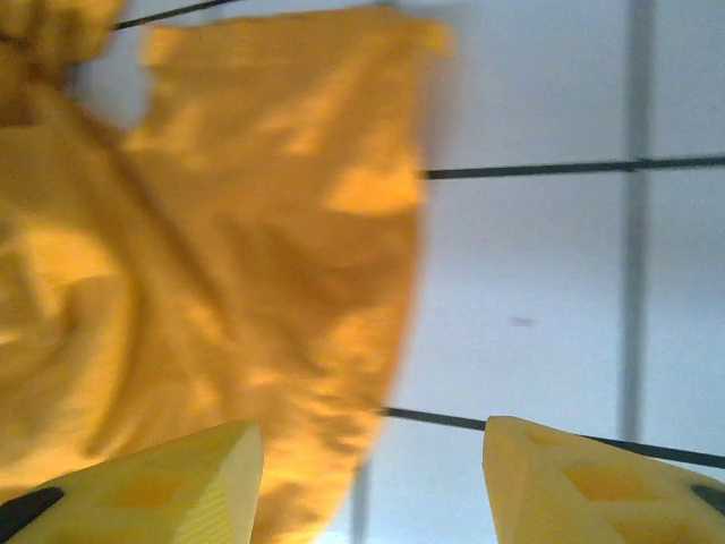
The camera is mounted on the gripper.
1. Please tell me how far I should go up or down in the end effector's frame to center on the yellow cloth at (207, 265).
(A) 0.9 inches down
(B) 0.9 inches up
(A)
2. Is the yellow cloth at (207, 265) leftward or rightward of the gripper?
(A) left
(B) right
(A)
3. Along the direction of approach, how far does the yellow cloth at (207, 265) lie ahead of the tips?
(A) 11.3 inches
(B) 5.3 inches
(B)
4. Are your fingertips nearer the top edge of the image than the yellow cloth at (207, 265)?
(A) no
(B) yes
(A)
